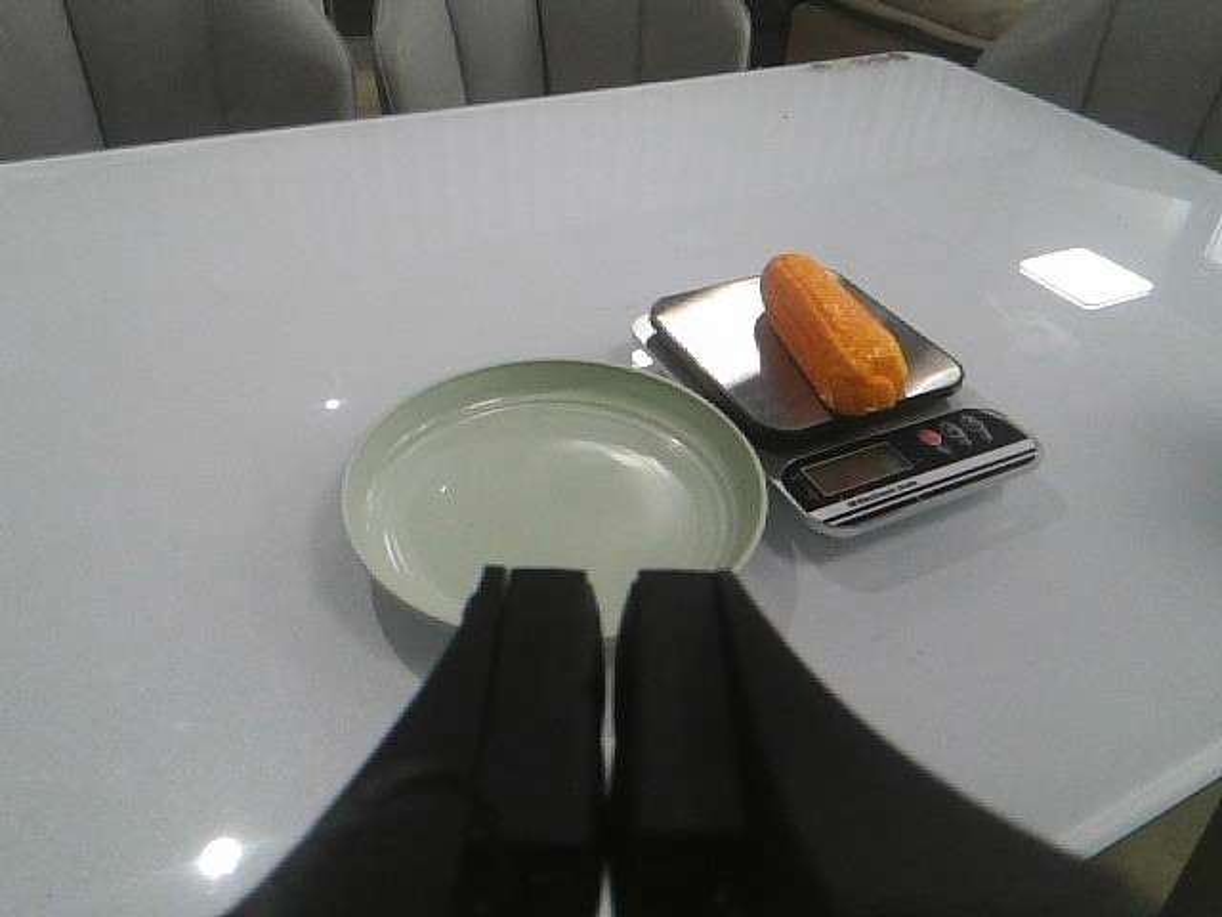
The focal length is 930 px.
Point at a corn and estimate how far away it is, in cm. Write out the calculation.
Position in the image: (842, 348)
Edge pixels: (795, 358), (865, 309)
Apparent size = √((865 − 795)² + (358 − 309)²) = 85 px
True size ≈ 4.3 cm
Depth = focal length × true size / apparent size = 930 × 4.3 / 85 = 47.0 cm
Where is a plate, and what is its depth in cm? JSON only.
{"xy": [600, 469], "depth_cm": 47.9}
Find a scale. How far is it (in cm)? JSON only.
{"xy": [854, 476], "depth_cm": 45.8}
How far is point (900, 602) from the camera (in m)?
0.43
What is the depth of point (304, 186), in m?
0.76
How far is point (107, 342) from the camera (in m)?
0.57
